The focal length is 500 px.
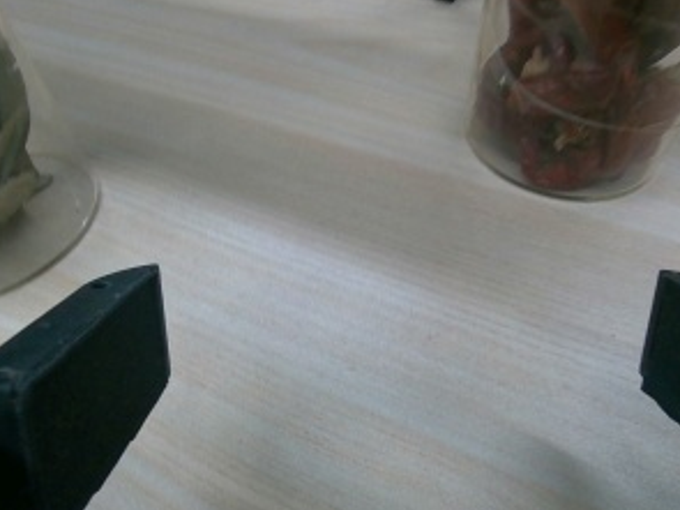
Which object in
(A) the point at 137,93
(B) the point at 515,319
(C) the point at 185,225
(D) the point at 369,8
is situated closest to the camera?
(B) the point at 515,319

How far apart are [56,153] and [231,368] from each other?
0.269 ft

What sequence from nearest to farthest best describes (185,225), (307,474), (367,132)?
(307,474)
(185,225)
(367,132)

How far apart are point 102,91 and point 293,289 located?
126 millimetres

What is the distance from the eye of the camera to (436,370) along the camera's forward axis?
0.396 ft

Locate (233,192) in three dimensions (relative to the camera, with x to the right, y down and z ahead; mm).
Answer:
(-34, -20, 161)

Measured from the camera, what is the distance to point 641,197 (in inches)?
5.99

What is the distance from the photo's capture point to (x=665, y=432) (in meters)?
0.109

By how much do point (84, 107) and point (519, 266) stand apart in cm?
16.8

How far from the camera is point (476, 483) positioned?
0.105 metres

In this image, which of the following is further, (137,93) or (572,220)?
(137,93)

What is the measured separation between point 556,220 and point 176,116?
13.7 cm

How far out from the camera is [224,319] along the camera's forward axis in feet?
0.434

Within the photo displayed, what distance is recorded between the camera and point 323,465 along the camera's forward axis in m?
0.109

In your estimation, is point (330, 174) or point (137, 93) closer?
point (330, 174)

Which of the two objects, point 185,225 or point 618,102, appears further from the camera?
point 185,225

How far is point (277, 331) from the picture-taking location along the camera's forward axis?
0.129 m

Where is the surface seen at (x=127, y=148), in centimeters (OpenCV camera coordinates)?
(-7.4, -3.7, 17.7)

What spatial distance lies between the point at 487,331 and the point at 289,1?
7.47 inches

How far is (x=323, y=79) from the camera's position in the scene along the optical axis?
0.197 m

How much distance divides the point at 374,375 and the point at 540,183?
0.260ft

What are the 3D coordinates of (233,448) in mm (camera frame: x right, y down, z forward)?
(-23, 43, 112)

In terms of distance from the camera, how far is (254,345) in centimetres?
12.7
